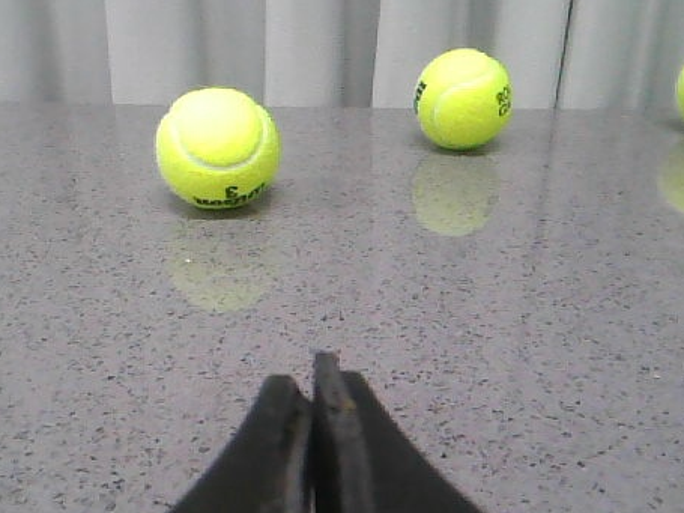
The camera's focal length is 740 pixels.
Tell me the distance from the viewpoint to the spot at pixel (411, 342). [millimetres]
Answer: ~300 millimetres.
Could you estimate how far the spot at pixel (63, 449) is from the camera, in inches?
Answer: ~9.3 inches.
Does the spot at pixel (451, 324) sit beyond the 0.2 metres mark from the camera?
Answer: Yes.
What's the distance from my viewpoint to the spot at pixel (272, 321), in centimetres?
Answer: ~31.4 centimetres.
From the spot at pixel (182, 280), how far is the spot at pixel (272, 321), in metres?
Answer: ~0.060 metres.
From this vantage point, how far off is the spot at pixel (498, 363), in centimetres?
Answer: ~28.7 centimetres.
